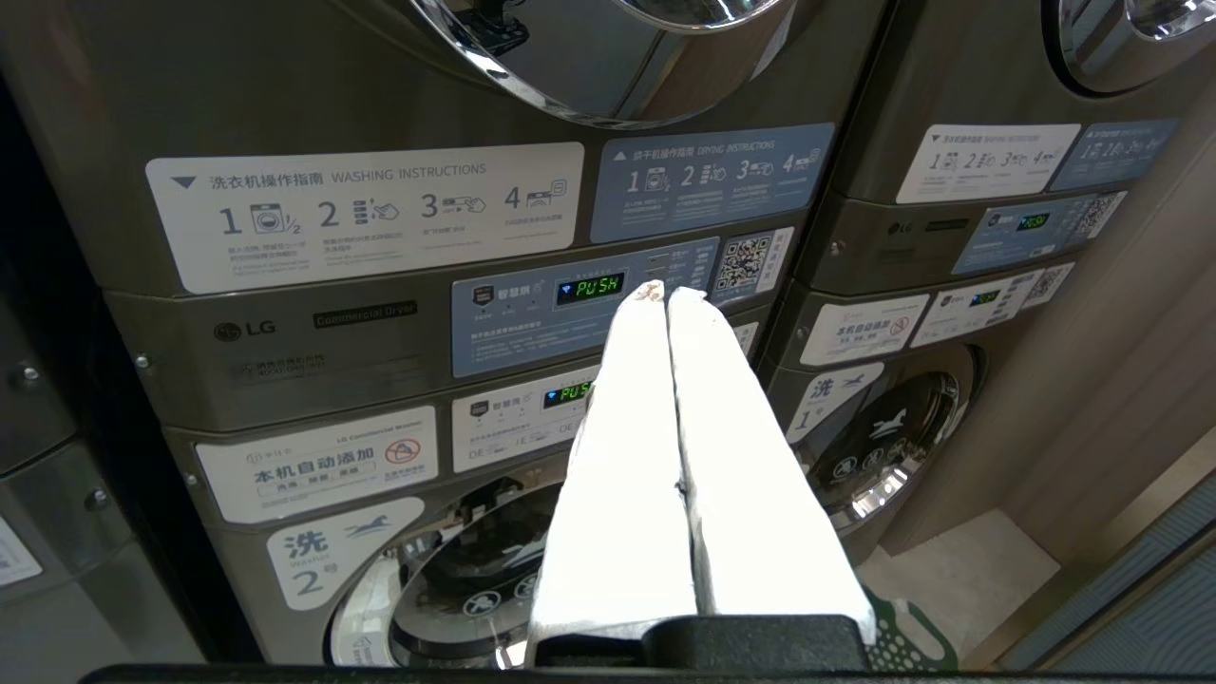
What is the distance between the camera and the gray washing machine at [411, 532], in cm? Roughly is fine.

68

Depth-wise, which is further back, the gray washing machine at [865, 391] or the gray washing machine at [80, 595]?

gray washing machine at [865, 391]

